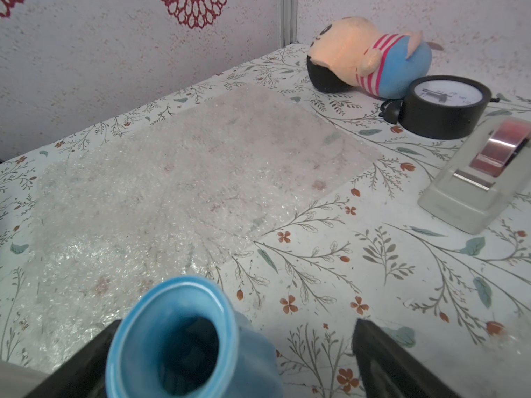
Question: Give the distance from the end effector fingertips to the tape dispenser at pixel (x=494, y=164). Give it in inches. Return JSON.
Answer: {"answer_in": 10}

